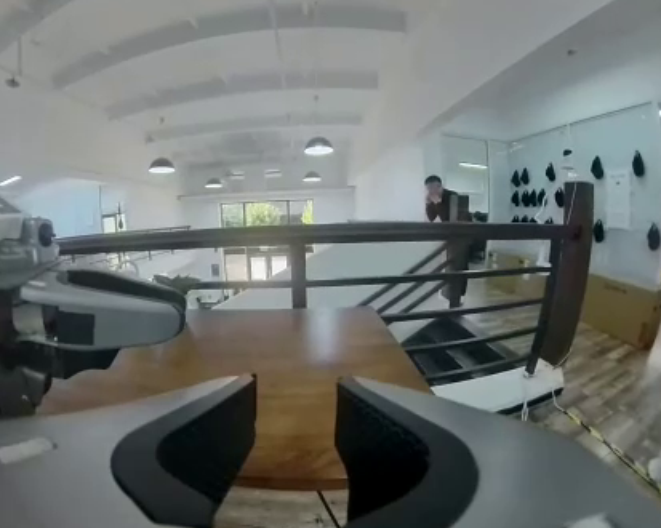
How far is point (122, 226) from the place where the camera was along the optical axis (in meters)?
4.660

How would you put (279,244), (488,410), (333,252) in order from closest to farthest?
(279,244)
(488,410)
(333,252)

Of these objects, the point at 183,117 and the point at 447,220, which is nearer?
the point at 447,220

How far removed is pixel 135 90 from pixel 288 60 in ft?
9.136

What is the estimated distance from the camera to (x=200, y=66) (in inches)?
111.46

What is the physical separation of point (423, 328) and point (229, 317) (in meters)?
2.304

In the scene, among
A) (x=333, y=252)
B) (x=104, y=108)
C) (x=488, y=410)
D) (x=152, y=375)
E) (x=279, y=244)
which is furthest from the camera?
(x=104, y=108)

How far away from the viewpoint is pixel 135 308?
11.3cm

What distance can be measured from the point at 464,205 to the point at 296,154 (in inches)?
185.52

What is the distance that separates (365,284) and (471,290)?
277.7 cm

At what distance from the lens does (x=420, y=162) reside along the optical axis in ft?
10.957

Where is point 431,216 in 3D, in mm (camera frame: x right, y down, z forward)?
(1243, -572, 2895)

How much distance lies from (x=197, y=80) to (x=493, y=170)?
506.4 centimetres

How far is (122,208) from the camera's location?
4.604 metres

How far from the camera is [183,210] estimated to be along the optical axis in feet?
18.378

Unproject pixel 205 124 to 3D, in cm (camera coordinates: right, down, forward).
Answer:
(-261.9, -305.9, 436.7)

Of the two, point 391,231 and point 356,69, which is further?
point 356,69

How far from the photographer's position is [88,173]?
11.126 feet

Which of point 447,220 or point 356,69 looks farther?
point 356,69

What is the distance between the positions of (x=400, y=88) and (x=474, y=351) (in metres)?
3.463

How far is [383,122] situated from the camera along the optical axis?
3.962 meters

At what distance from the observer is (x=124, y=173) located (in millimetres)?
4221

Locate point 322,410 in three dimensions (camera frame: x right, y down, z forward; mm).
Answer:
(-8, 242, 367)
